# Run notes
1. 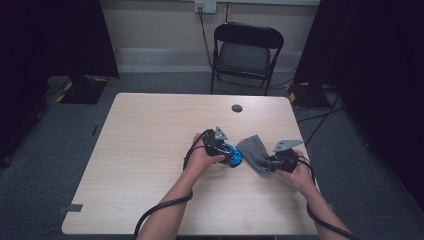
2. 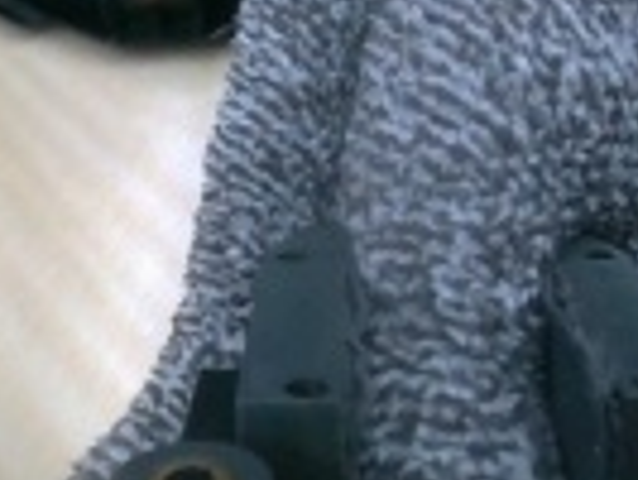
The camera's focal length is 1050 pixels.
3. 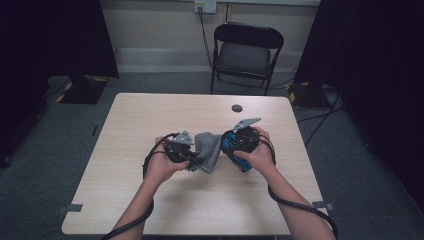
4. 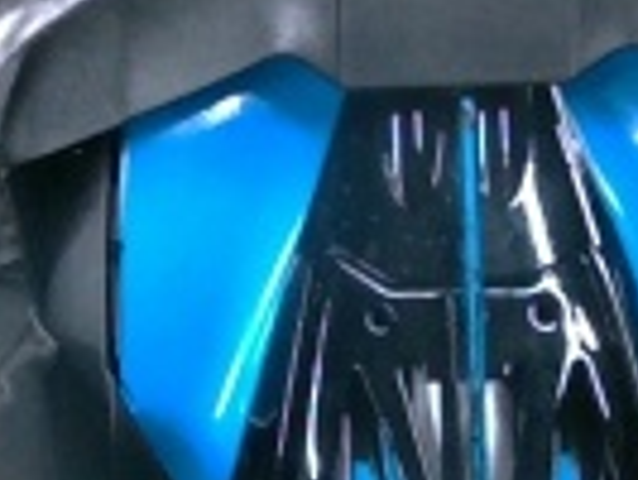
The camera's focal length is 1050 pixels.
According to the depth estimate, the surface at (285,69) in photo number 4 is 7 centimetres from the camera.
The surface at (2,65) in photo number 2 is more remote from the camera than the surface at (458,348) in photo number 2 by 7 centimetres.
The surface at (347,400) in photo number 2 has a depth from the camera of 7 centimetres.
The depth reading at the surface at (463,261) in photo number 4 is 8 centimetres.
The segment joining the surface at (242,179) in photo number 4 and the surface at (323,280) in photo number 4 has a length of 1 centimetre.
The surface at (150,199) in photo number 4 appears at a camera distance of 8 centimetres.
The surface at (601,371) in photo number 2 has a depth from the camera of 7 centimetres.
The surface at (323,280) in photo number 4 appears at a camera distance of 8 centimetres.
